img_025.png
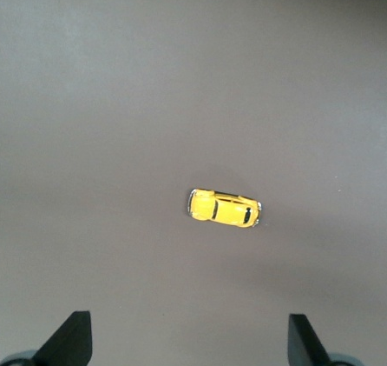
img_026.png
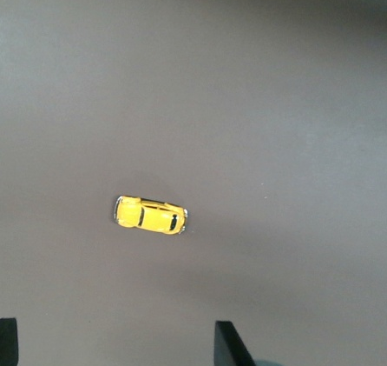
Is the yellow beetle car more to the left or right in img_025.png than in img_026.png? right
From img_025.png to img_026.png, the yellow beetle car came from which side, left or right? right
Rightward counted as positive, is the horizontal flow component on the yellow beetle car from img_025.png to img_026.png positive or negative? negative
